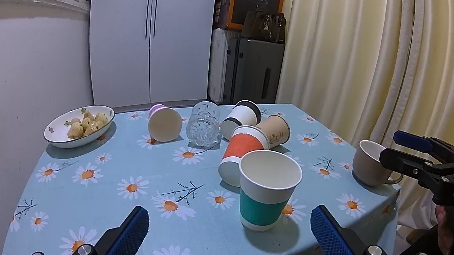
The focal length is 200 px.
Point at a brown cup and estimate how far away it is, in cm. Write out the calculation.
Location: (275, 133)
Endpoints: (267, 117), (283, 143)
Apparent span = √((283 − 267)² + (143 − 117)²) = 31 px
Real span ≈ 6.6 cm
Distance = focal length × real span ÷ apparent span = 200 × 6.6 ÷ 31 = 42.6 cm
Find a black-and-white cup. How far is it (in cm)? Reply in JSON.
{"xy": [242, 120], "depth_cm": 43.7}
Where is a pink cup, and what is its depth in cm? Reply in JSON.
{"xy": [164, 126], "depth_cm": 41.0}
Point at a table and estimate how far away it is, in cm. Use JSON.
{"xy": [132, 162], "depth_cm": 35.2}
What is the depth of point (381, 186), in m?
0.362
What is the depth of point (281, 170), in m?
0.258
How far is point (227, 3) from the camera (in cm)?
118.0
